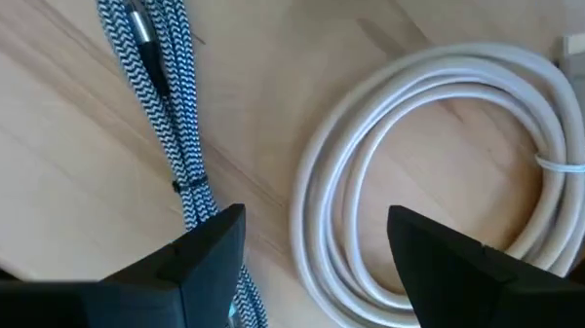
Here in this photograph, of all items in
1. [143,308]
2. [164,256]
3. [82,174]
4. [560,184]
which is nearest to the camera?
[143,308]

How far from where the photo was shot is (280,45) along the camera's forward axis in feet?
0.40

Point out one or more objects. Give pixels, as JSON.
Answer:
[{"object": "braided black-and-white cable", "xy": [170, 117]}, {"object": "coiled white cable", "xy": [438, 175]}]

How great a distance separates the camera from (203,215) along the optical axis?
11.7 cm

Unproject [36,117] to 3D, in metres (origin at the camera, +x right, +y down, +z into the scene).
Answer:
(-0.092, -0.017, 0.112)

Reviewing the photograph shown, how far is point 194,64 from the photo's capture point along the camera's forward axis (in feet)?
0.38

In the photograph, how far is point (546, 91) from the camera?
14.3 cm

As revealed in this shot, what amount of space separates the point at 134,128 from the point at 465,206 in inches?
5.89

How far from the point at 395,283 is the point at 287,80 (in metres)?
0.11

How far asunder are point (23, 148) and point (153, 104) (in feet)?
0.17

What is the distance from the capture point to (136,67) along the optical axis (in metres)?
0.10

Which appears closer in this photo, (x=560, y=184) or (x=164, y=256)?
(x=164, y=256)

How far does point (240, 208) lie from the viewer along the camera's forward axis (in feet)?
0.33

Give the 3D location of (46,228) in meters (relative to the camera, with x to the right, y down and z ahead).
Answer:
(-0.095, 0.025, 0.120)

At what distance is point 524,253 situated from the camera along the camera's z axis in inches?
6.03

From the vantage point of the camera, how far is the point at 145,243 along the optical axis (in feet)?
0.42

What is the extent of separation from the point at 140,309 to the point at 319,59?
107mm

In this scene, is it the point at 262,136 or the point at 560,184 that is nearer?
the point at 262,136
